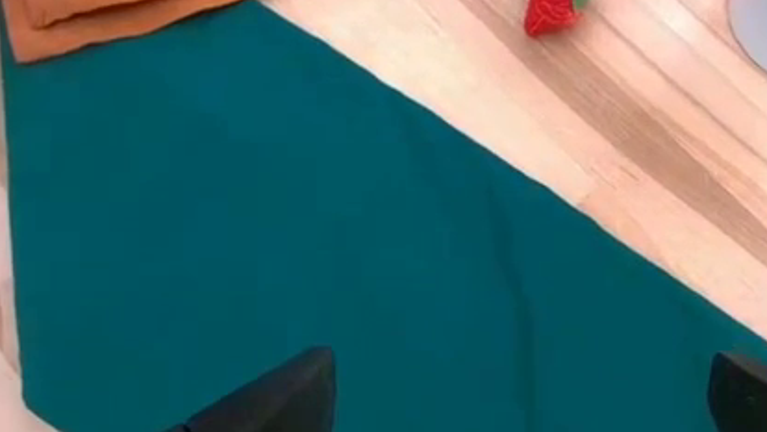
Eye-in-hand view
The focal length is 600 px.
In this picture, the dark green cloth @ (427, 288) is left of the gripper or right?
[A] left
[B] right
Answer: A
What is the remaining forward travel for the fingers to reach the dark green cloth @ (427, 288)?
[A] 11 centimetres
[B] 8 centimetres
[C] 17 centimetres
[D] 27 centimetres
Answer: C
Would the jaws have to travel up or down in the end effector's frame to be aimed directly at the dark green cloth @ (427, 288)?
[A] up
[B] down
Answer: B
